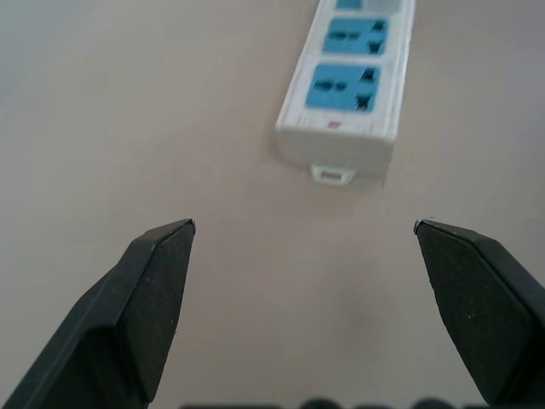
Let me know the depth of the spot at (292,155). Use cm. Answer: 17.6 cm.
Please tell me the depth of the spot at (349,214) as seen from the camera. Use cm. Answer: 16.1 cm.
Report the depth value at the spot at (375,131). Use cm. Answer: 14.7 cm.
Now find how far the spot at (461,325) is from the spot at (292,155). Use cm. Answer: 11.6 cm.
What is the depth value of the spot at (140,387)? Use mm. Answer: 67 mm.
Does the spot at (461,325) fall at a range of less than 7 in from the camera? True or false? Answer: True.
